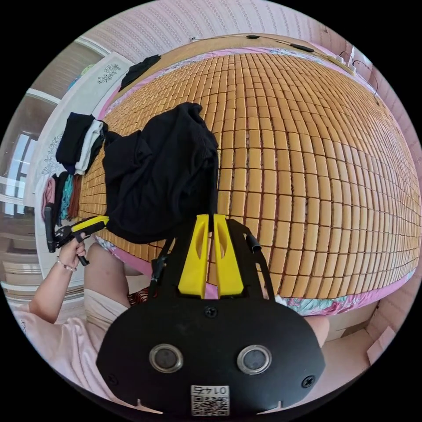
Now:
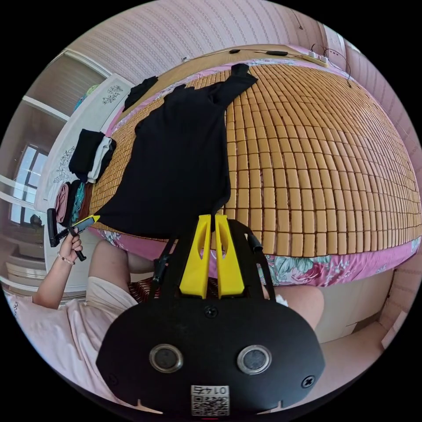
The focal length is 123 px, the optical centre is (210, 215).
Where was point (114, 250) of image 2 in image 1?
[107, 257]
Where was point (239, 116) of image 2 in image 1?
[277, 111]
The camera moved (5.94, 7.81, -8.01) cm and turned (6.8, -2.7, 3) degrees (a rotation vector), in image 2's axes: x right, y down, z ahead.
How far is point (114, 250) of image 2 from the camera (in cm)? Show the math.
Match in image 1: (107, 257)
Lens distortion: too large to triangulate
Depth ≈ 47.7 cm
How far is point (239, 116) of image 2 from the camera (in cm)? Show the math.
Match in image 1: (277, 111)
Lens distortion: too large to triangulate
Depth ≈ 28.7 cm
